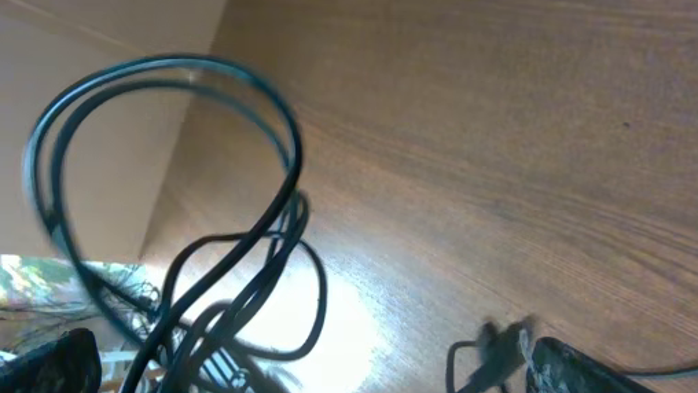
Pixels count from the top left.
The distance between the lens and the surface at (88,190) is 78.2 cm.
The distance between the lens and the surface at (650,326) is 32.1 cm.
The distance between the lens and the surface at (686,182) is 32.2 cm.
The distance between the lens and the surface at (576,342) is 34.9 cm.
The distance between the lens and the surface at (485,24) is 44.9 cm.
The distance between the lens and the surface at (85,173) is 77.0 cm.
